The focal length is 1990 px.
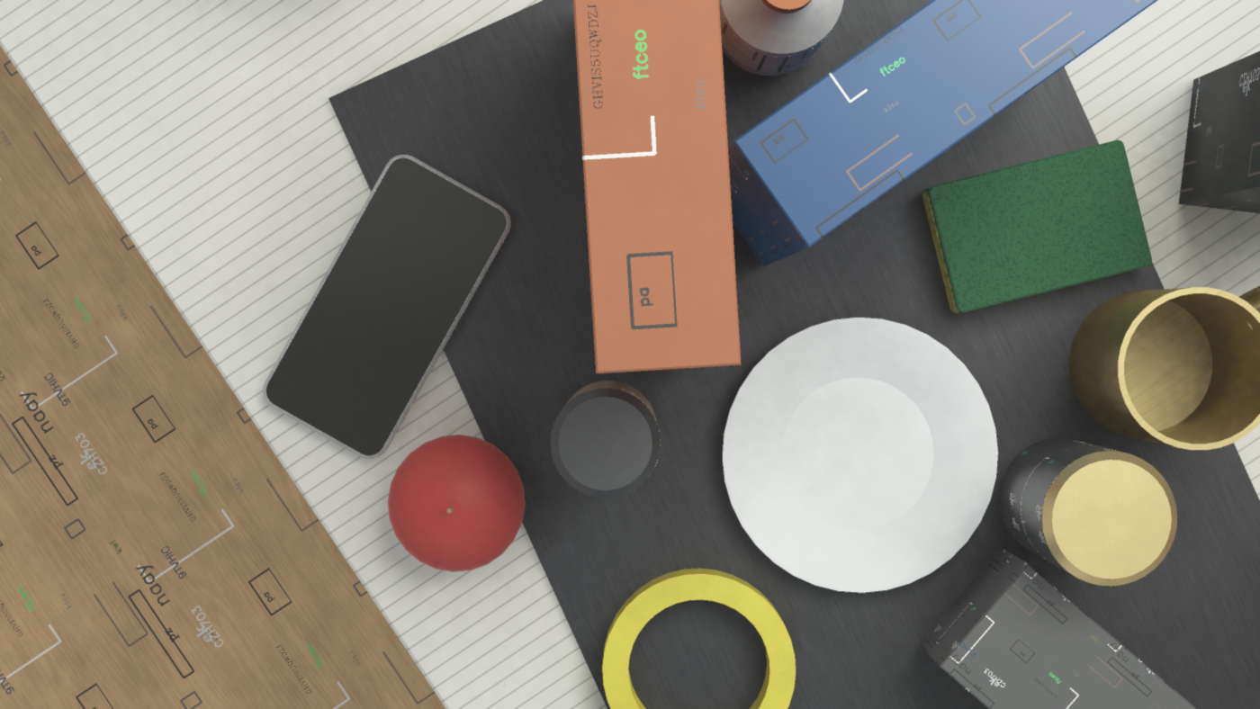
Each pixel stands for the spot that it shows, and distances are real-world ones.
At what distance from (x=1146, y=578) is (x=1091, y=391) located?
119 millimetres

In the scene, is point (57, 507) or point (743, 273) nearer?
point (743, 273)

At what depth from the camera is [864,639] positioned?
1091mm

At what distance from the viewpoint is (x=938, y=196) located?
1.06 metres

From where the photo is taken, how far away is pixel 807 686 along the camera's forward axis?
1.09 metres

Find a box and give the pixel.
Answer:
(657, 184)

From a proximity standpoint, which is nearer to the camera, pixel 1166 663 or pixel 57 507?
pixel 1166 663

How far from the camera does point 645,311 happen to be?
29.89 inches

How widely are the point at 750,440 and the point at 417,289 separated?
19.8cm

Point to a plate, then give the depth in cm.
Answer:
(859, 454), 108.5 cm

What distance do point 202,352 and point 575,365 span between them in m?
0.92

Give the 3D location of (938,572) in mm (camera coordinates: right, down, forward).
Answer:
(169, 119, 1090)

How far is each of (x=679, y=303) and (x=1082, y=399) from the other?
1.288ft

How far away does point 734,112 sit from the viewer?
1086mm

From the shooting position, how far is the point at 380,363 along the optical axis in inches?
42.52

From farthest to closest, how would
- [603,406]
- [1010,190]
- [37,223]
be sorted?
1. [37,223]
2. [1010,190]
3. [603,406]

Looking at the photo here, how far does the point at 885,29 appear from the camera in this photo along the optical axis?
108.5cm

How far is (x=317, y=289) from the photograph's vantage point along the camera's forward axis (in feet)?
3.55

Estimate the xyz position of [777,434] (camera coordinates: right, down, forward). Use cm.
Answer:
(8.0, 4.3, 108.3)
